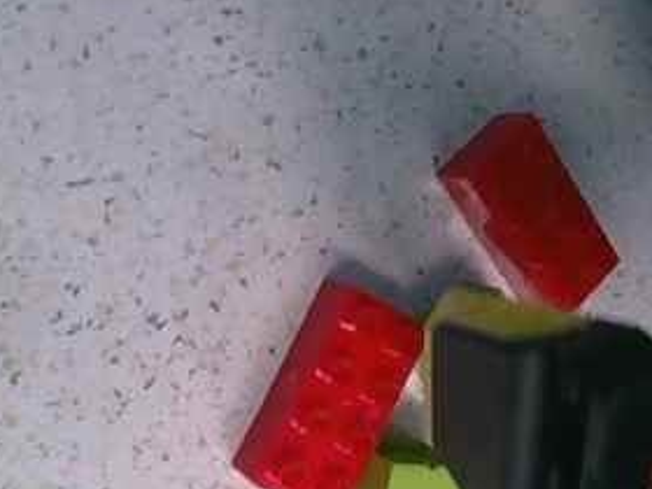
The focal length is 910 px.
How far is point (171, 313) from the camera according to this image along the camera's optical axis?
0.259 meters

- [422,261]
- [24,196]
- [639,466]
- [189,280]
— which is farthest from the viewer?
[422,261]

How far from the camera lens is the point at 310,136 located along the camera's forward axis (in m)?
0.273

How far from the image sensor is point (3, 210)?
0.783 feet

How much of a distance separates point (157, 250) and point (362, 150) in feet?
0.229

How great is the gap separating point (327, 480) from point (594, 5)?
0.609 ft

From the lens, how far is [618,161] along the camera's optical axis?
0.324 m

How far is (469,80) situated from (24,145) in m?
0.138

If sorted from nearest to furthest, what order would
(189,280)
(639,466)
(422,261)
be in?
1. (639,466)
2. (189,280)
3. (422,261)

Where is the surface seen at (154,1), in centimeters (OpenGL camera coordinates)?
(-4.5, 6.4, -25.1)

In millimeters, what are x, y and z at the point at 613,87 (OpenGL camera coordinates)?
(103, 56, -321)

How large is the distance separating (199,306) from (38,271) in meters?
0.045

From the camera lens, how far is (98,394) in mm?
252

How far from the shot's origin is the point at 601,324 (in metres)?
0.183

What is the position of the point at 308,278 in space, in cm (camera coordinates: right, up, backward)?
(-0.5, -1.1, -27.6)

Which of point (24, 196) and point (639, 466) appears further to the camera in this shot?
point (24, 196)

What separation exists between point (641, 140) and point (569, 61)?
44 mm

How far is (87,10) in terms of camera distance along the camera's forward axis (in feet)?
0.799

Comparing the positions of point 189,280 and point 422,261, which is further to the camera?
point 422,261

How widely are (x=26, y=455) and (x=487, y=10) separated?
19.4 centimetres

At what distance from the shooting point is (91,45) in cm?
24.5

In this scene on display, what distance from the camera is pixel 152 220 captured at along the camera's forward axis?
255 millimetres
